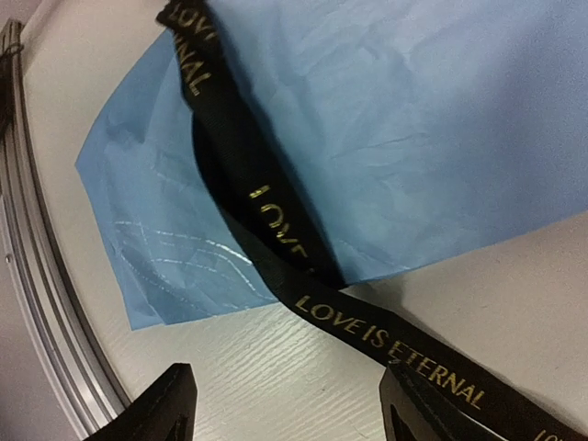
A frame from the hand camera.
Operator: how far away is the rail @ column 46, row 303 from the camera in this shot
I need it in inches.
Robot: About 9.0 in.
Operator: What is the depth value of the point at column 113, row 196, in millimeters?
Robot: About 165 mm.
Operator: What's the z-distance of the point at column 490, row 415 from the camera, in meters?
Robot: About 0.116 m.
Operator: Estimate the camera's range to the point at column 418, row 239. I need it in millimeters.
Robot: About 127 mm.
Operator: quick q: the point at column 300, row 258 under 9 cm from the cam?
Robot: No.
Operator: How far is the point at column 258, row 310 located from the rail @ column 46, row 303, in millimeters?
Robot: About 218 mm.
